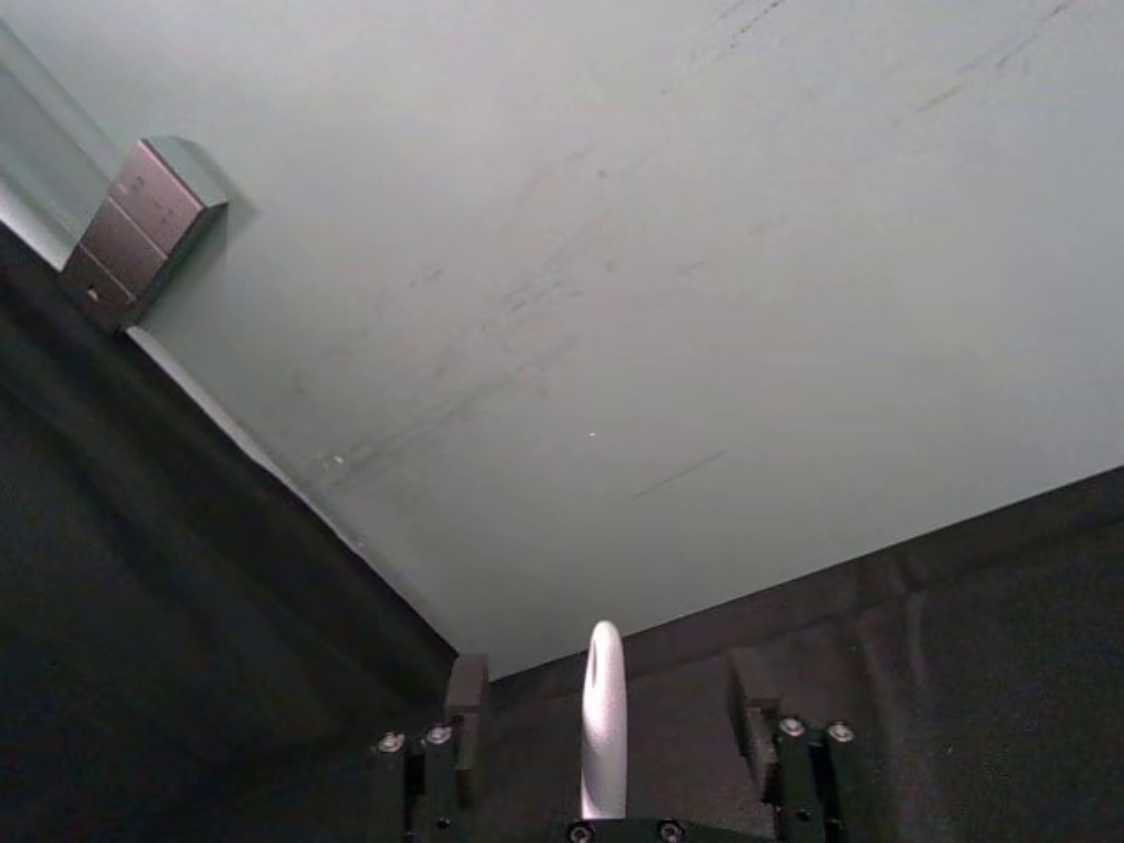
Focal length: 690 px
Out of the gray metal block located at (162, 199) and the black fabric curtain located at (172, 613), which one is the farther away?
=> black fabric curtain
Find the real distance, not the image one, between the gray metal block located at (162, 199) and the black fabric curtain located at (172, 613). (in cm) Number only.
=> 50.0
